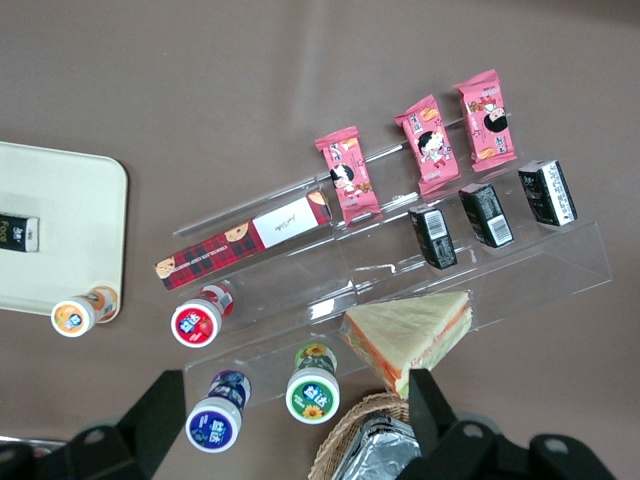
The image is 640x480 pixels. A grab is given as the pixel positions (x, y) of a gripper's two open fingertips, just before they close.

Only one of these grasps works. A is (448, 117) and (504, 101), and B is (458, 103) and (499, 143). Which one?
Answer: A

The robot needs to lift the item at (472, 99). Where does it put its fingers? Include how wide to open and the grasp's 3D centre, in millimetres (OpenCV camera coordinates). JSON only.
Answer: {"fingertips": [[451, 132], [507, 115]], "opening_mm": 79, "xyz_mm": [213, -161, 528]}

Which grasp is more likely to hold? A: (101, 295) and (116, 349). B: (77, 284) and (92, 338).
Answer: B

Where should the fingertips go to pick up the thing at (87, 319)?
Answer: [[70, 290], [97, 333]]

